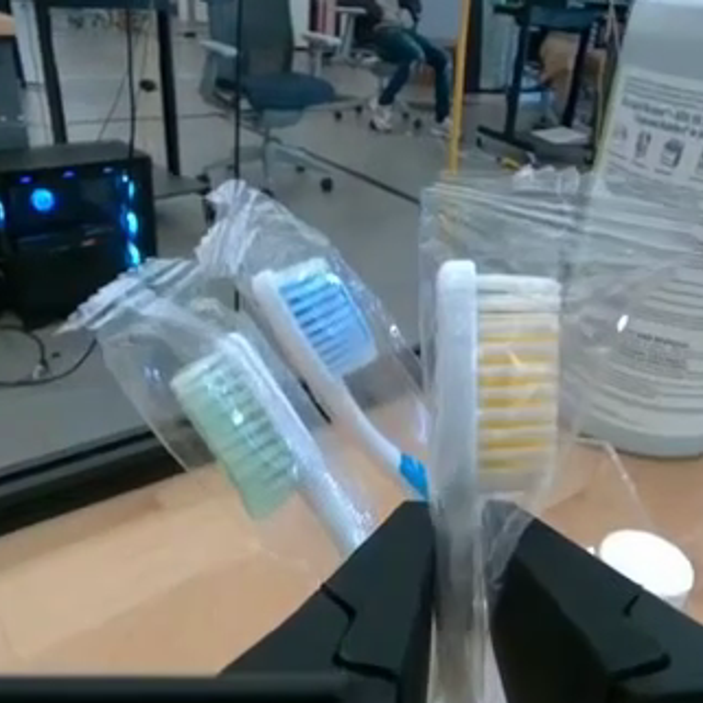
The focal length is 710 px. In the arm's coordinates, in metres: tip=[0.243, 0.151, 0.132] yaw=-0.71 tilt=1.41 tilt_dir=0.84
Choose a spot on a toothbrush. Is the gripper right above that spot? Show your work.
Toothbrush: pixel (307, 307)
Where the gripper would land: (454, 524)
Gap right in the picture ≈ -0.028 m
Gap up in the picture ≈ 0.043 m
Picture right, in the arm's axes = (cos(yaw), sin(yaw)) = (cos(-0.71), sin(-0.71)) = (0.758, -0.652)
Picture up, in the arm's axes = (-sin(yaw), cos(yaw)) = (0.652, 0.758)
Move = gap right × picture right + gap up × picture up = -0.028 × (0.758, -0.652) + 0.043 × (0.652, 0.758) = (0.007, 0.051) m
Goal = tip + move = (0.243, 0.151) + (0.007, 0.051) = (0.250, 0.202) m
Distance to move = √(0.007² + 0.051²) = 0.051 m
Lined up (within 0.02 m)? 0.051 ≥ 0.02, so no
